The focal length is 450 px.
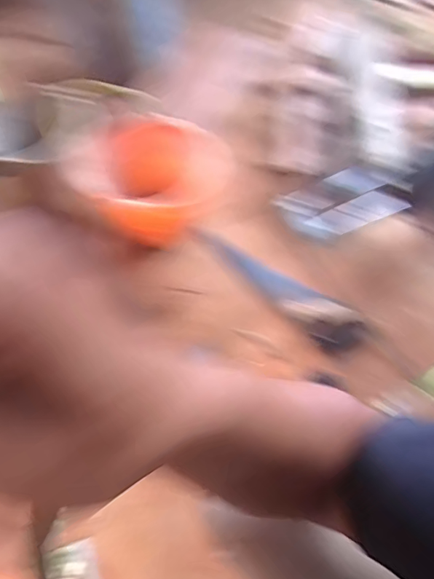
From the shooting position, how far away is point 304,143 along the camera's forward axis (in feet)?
3.97

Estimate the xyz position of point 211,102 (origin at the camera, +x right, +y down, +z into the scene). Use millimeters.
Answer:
(-11, -458, 1148)

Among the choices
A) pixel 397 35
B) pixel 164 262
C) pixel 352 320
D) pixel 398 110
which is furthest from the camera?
pixel 397 35

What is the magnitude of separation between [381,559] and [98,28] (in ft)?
4.74

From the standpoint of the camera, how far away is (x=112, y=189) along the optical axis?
1.03 meters

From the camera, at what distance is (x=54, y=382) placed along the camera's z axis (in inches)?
4.23

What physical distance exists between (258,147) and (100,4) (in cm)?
58.9

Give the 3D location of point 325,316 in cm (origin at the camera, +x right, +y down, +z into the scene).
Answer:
(23.3, 5.9, 95.1)

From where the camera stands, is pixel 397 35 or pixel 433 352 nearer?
pixel 433 352

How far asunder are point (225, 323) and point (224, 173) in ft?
1.17

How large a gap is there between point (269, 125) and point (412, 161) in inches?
16.91

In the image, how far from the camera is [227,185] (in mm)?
1093

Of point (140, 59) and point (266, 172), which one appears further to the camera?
point (140, 59)

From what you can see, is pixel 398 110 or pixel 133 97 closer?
pixel 133 97

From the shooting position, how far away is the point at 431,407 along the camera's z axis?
891 mm

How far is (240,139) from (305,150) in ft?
0.60

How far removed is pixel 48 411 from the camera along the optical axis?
0.340ft

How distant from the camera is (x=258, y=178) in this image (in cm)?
114.0

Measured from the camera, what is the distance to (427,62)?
1595 mm

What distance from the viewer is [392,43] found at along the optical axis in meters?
1.73

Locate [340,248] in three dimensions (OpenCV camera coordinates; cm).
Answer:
(28.7, -9.3, 103.6)

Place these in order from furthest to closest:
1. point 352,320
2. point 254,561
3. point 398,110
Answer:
point 398,110 > point 352,320 > point 254,561

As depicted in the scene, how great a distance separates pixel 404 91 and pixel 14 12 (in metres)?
1.13
